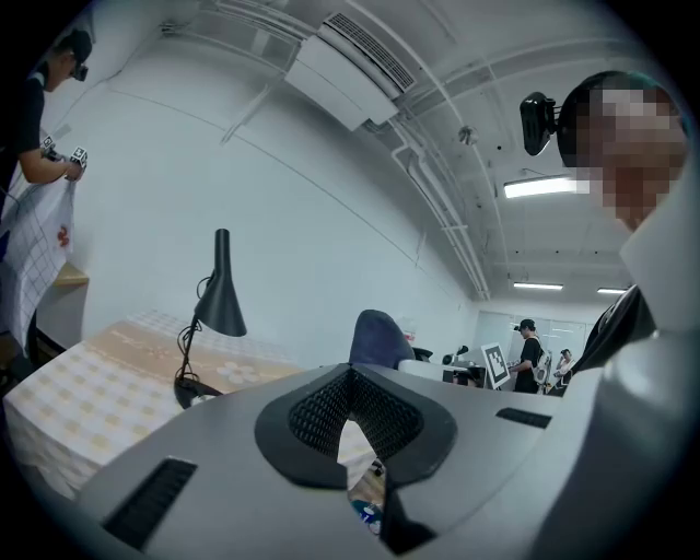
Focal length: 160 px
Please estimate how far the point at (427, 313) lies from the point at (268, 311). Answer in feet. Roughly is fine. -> approximately 8 ft
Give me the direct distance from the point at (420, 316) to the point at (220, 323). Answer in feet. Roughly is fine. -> approximately 9 ft
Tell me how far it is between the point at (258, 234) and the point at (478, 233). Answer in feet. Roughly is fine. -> approximately 12 ft
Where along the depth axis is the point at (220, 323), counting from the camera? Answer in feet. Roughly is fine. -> approximately 1 ft
